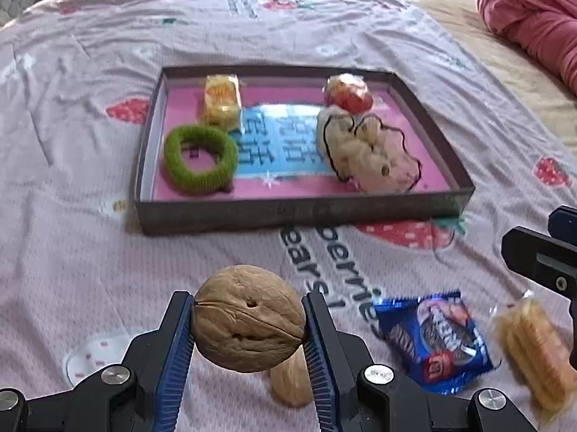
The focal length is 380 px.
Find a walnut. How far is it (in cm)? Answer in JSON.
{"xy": [248, 317], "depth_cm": 10.1}
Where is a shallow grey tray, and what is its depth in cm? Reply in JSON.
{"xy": [163, 217], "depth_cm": 29.3}
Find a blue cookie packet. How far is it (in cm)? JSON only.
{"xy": [439, 342], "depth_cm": 20.5}
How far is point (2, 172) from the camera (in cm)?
33.2
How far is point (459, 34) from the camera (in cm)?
74.2
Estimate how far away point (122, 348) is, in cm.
22.3
